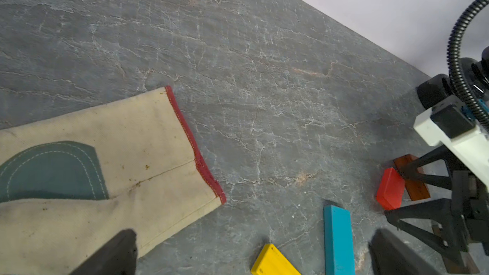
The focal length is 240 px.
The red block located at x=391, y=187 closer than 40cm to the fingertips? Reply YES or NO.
YES.
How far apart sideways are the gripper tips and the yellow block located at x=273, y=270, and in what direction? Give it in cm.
Right: 2.3cm.
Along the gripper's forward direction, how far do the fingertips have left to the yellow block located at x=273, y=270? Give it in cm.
7.4cm.
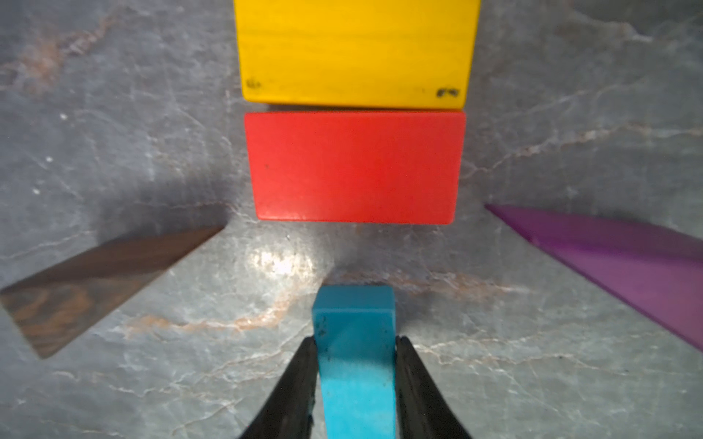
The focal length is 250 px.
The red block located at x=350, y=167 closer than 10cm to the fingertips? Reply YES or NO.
YES.
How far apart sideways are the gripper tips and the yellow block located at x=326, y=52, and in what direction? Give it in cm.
Left: 0.8cm.
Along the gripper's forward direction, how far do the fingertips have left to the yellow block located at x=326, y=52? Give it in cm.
1.2cm.
